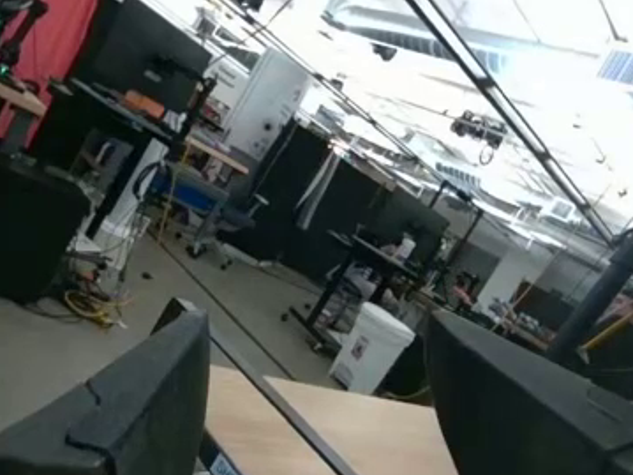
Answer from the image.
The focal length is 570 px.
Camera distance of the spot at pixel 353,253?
466 centimeters
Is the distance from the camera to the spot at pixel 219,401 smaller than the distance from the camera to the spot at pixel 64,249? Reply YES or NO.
YES
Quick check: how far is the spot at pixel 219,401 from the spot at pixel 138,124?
302 centimeters
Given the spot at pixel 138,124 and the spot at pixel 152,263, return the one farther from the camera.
The spot at pixel 152,263
